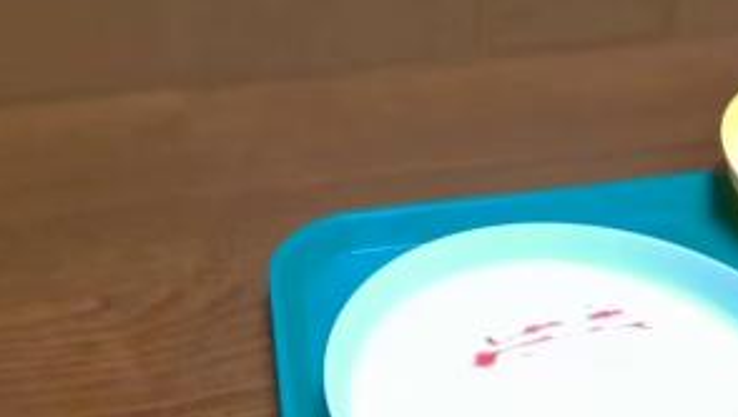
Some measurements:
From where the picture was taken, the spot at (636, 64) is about 59.7 centimetres away.
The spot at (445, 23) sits 62.0 centimetres from the camera.
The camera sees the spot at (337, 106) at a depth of 55.9 centimetres.
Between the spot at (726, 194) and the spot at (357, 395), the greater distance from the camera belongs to the spot at (726, 194).
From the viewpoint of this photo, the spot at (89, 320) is 37.6 centimetres away.
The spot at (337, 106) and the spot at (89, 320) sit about 24.7 centimetres from each other.
